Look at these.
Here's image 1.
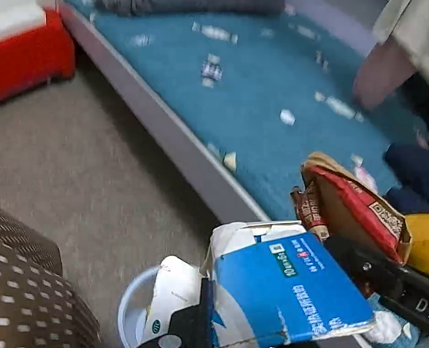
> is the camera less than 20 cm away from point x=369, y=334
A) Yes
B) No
B)
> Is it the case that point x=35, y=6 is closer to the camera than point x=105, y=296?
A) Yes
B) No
B)
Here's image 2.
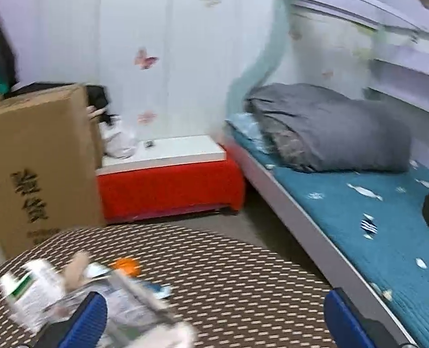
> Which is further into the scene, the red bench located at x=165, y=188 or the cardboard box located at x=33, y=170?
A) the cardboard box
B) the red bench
B)
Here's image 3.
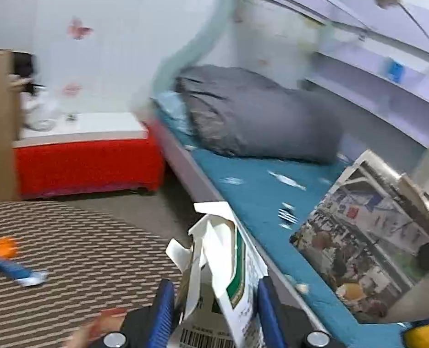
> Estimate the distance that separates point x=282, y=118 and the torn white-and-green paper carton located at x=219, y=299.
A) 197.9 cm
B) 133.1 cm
B)
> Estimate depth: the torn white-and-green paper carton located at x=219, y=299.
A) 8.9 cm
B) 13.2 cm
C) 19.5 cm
A)
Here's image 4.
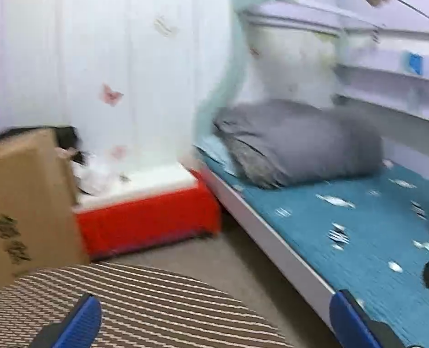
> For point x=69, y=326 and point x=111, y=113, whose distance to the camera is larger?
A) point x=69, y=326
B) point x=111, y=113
B)
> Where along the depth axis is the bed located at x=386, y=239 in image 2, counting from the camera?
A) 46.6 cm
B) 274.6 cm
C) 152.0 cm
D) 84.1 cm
D)
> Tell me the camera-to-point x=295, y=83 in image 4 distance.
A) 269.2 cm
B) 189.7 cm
B)
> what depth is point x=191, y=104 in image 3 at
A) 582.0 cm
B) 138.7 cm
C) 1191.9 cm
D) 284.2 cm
B)
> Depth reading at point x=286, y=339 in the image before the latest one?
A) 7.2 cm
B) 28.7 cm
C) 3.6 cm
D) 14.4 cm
A)
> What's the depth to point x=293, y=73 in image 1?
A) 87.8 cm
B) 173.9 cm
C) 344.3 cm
A)
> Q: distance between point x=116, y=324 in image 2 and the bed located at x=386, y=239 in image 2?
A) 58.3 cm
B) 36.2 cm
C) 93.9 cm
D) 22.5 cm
C)
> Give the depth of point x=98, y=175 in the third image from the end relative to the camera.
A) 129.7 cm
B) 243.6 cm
A)
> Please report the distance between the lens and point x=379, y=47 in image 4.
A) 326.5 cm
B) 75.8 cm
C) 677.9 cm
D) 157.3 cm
D)
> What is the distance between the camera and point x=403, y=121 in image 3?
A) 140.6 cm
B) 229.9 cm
A)
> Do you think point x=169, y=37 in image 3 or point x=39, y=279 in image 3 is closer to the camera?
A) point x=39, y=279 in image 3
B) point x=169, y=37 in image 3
A)
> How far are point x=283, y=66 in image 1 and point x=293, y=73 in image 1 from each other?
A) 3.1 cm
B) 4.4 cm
B)
